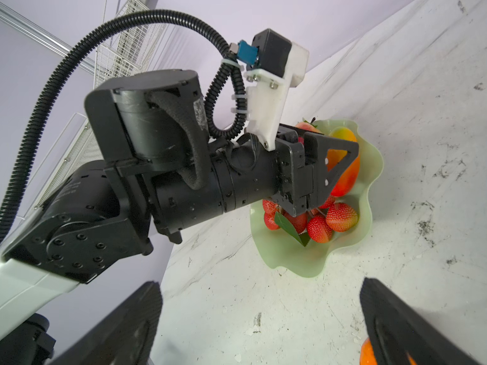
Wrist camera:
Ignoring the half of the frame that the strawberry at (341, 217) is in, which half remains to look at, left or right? Left
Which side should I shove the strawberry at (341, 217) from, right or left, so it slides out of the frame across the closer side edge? Left
